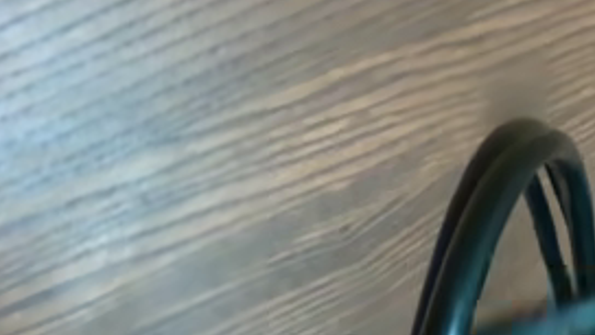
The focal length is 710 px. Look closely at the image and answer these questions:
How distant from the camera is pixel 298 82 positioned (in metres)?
0.361

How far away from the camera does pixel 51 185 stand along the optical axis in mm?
316

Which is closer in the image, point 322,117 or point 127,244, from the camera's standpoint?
point 127,244

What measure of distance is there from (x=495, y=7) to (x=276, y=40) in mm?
137

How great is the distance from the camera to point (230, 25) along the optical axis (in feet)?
1.154

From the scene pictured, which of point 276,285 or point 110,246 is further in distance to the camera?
point 276,285

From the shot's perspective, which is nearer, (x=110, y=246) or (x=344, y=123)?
(x=110, y=246)

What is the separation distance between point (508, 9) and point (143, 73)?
0.696 feet

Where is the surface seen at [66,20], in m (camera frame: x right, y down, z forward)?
(-0.095, -0.061, 0.326)

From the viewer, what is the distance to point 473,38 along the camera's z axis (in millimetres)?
402

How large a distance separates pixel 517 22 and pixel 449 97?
69mm

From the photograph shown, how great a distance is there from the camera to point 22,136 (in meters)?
0.314

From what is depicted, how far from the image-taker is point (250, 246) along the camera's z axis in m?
0.343

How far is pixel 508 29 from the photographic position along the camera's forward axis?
0.412 m

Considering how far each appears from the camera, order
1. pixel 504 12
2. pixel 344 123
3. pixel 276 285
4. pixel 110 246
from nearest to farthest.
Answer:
pixel 110 246 → pixel 276 285 → pixel 344 123 → pixel 504 12

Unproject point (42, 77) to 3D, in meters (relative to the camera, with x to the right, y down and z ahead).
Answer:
(-0.104, -0.036, 0.320)

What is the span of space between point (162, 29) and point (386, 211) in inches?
5.43

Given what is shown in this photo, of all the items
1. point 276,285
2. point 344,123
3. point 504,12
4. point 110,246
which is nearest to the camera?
point 110,246

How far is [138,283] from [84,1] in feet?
0.405

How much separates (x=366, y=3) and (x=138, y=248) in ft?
0.556

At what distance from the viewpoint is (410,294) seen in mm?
370

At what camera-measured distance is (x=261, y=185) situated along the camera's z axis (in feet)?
1.141

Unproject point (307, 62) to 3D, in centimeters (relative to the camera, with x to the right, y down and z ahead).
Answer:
(0.6, -5.1, 36.3)
